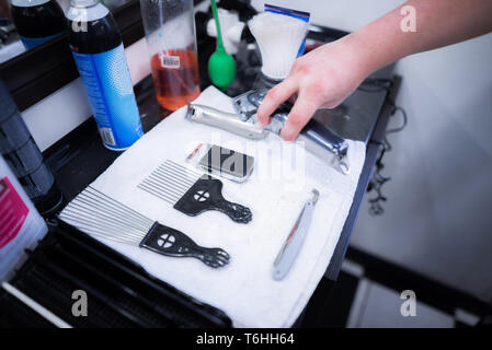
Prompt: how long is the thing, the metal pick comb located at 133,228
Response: It's about 8.7 inches long.

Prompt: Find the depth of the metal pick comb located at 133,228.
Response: The metal pick comb located at 133,228 sits about 20.1 inches away.

